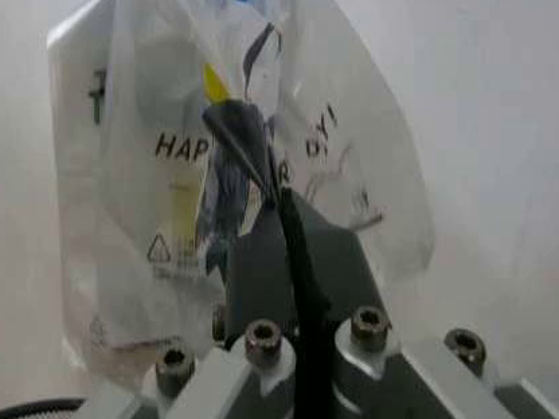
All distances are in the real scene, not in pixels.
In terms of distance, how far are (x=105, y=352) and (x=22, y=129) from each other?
0.239 metres

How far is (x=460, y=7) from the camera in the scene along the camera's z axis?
1.601 ft

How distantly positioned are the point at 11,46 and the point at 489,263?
61.0 cm

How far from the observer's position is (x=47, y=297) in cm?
55.7

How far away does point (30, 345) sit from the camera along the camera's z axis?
0.568m

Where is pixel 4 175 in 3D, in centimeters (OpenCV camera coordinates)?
(-36.0, -3.4, 53.7)

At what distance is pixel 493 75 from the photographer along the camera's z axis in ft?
1.630

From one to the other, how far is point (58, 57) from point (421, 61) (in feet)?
1.296

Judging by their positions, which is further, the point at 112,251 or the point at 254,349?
the point at 112,251

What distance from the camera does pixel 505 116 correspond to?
502mm

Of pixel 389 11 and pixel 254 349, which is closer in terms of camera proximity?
pixel 254 349

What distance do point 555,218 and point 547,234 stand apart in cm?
1.6

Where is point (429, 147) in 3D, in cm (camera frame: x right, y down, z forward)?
(16.7, -5.2, 50.9)

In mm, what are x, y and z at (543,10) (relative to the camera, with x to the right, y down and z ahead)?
(277, -157, 486)

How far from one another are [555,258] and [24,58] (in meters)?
0.655

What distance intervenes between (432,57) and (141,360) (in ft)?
1.367

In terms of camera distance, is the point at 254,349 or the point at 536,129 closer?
the point at 254,349

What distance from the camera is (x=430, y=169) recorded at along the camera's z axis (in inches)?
20.14

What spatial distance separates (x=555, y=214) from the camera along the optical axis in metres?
0.515

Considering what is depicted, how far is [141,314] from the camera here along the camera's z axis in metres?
0.497

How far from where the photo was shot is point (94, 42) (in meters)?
0.458
